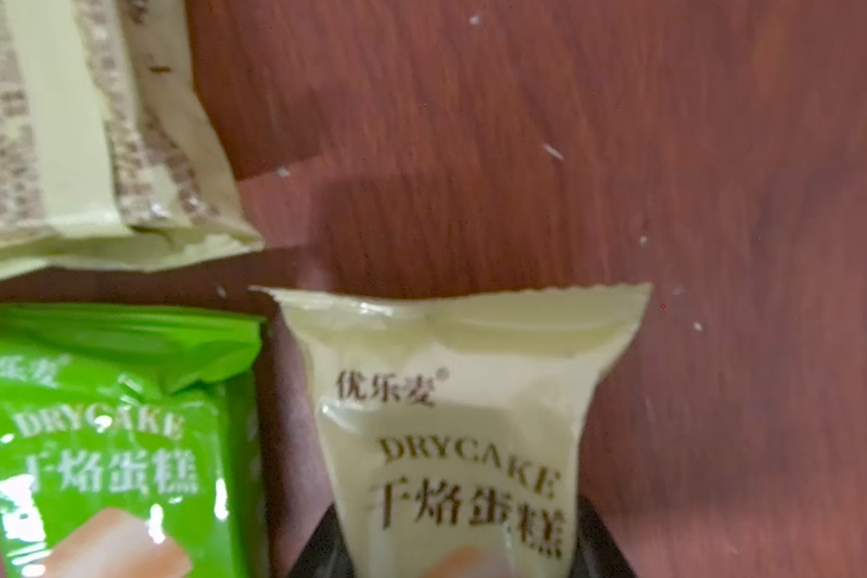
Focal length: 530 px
[request] When the end cookie packet seen at 103,398 is spotted after the pale yellow packet seen at 405,430 during a straight side-to-side glance across the photo, toward which side, right or left, is the glance moving?
[reply] left
[request] If this photo were flipped vertically, top to bottom, would the end cookie packet seen at 103,398 be on the left or right side of the pale yellow packet seen at 405,430?
[reply] left
